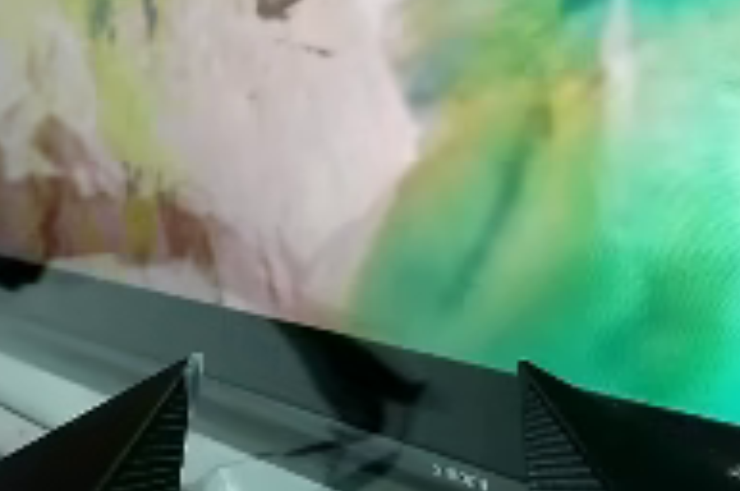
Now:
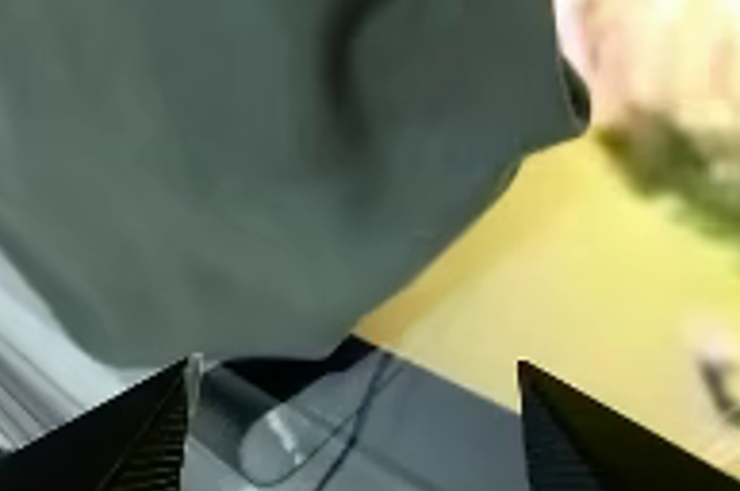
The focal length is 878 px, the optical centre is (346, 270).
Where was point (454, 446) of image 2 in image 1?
[479, 420]
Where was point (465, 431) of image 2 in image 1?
[490, 405]
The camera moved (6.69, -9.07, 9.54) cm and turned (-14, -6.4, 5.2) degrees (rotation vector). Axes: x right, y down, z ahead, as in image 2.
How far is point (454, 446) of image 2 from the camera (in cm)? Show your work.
Match in image 1: (479, 420)
Lens distortion: small
Corrected for the turn = (479, 420) rotated by (14, 6.4, -5.2) degrees = (583, 188)
Shift in y = 188 - 446 = -258 px
Pixels from centre = 188 - 270 = -82 px
Depth = (focal length * move down - pixels from centre * move ahead) / shift = (878 * (-9.07) - (-82) * 9.54) / (-258) = (-7963.46 - (-782.28)) / (-258) = -7181.18 / (-258) = 27.8 cm
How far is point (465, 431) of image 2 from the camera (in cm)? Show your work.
Match in image 1: (490, 405)
Lens distortion: small
Corrected for the turn = (490, 405) rotated by (14, 6.4, -5.2) degrees = (594, 171)
Shift in y = 171 - 431 = -260 px
Pixels from centre = 171 - 270 = -99 px
Depth = (focal length * move down - pixels from centre * move ahead) / shift = (878 * (-9.07) - (-99) * 9.54) / (-260) = (-7963.46 - (-944.46)) / (-260) = -7019 / (-260) = 27.0 cm
